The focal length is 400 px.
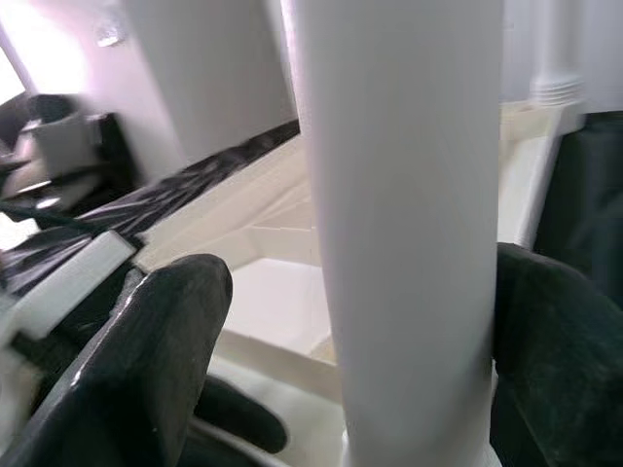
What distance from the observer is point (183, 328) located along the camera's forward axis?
68 millimetres

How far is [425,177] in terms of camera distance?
0.198ft

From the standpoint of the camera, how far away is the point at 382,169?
0.200ft

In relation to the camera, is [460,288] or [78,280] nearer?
[460,288]

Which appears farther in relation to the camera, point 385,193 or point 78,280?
point 78,280

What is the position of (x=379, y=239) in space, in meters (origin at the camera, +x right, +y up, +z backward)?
(0.011, -0.002, -0.064)

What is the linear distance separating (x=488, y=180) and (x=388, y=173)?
0.017 metres

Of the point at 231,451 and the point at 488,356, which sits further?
the point at 231,451

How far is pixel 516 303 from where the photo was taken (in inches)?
2.83

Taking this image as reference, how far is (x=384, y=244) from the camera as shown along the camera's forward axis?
0.064 meters

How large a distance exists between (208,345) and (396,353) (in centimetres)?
3.8

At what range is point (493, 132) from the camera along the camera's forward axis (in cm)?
6.1

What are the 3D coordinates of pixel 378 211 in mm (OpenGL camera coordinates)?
(11, 2, -63)

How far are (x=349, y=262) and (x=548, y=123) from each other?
47.6 centimetres

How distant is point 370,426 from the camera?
0.079m

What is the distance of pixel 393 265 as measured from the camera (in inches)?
2.57

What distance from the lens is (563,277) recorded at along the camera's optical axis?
6.8 cm

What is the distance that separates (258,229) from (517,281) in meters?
0.296

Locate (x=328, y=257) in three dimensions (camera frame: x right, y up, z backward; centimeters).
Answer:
(0.3, -0.6, -7.3)

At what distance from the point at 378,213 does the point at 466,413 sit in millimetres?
45

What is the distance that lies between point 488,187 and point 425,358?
0.105 feet
